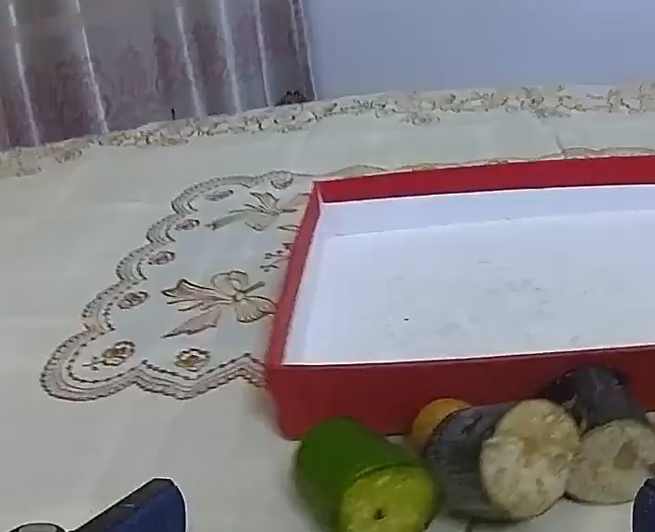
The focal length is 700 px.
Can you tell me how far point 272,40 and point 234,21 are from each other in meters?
0.117

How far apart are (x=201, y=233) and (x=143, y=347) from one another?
0.423 feet

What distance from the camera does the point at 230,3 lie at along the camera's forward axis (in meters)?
1.307

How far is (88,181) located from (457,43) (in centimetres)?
90.7

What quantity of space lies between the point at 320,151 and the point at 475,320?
286 millimetres

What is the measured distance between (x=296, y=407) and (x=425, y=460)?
0.187 ft

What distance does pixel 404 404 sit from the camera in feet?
0.787

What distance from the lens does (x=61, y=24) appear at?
0.983 meters

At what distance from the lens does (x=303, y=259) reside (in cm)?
34.3

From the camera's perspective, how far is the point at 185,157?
0.602 m

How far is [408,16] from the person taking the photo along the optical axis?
51.82 inches

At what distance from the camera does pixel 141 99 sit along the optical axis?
1120 mm

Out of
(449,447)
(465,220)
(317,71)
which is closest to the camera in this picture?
(449,447)

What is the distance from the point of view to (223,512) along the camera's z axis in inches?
9.19

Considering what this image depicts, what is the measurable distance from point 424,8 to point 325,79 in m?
0.280

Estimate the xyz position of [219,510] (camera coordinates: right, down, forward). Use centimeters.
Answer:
(-4.0, 8.5, 23.5)

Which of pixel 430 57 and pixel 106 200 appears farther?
pixel 430 57

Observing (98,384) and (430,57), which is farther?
(430,57)

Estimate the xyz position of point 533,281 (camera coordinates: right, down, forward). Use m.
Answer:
(0.100, 0.007, 0.329)

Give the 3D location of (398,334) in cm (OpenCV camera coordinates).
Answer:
(3.2, 3.0, 31.2)

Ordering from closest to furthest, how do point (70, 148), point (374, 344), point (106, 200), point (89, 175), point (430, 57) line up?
point (374, 344) → point (106, 200) → point (89, 175) → point (70, 148) → point (430, 57)

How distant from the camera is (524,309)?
0.311 meters

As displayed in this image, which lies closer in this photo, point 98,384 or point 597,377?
point 597,377
